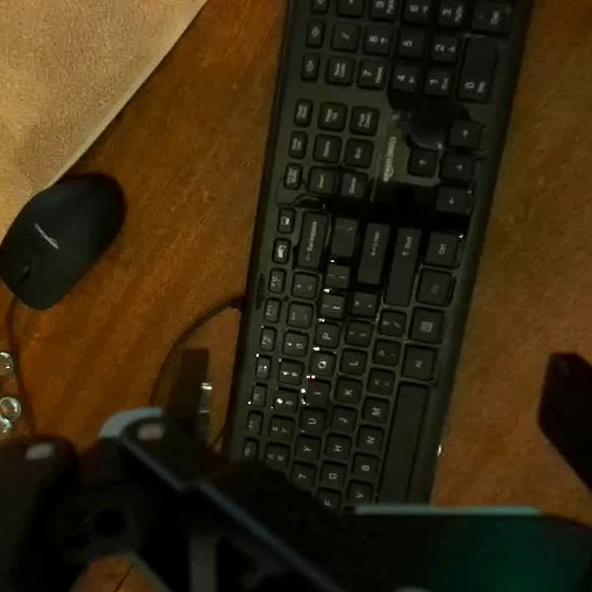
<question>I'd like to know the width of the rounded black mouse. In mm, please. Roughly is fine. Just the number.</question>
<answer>60</answer>
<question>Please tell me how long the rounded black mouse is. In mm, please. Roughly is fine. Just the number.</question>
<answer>107</answer>
